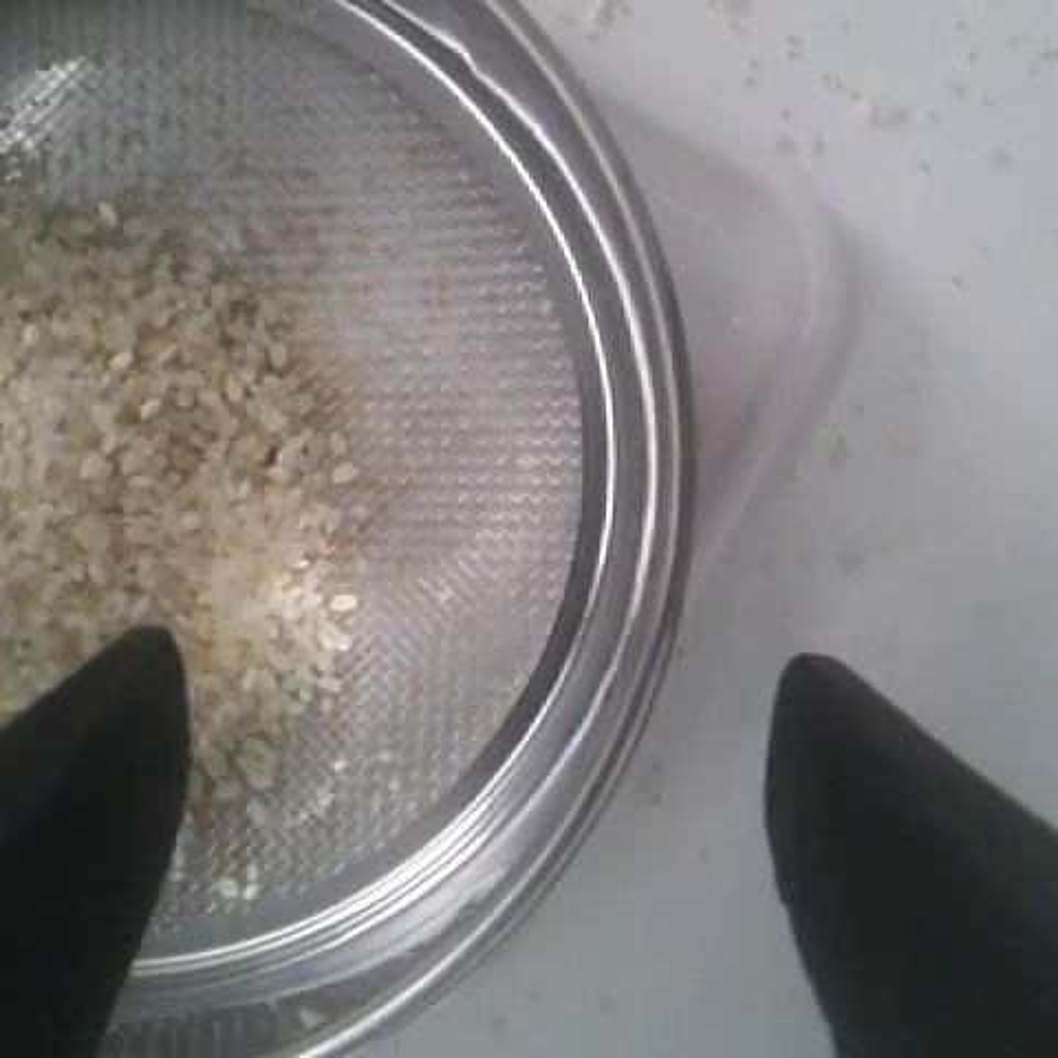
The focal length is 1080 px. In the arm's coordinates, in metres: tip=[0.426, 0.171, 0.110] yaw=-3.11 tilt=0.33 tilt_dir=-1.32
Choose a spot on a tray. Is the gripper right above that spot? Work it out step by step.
Tray: at (770, 333)
Where the gripper would land: (516, 621)
Error right in the picture ≈ 0.050 m
Error up in the picture ≈ 0.059 m
Picture right, in the arm's axes = (cos(yaw), sin(yaw)) = (cos(-3.11), sin(-3.11)) = (-1.000, -0.032)
Picture up, in the arm's axes = (-sin(yaw), cos(yaw)) = (0.032, -1.000)
Move = error right × picture right + error up × picture up = 0.050 × (-1.000, -0.032) + 0.059 × (0.032, -1.000) = (-0.048, -0.061) m
Goal = tip + move = (0.426, 0.171) + (-0.048, -0.061) = (0.378, 0.110) m
Distance to move = √((-0.048)² + (-0.061)²) = 0.078 m
Lined up (within 0.02 m)? 0.078 ≥ 0.02, so no
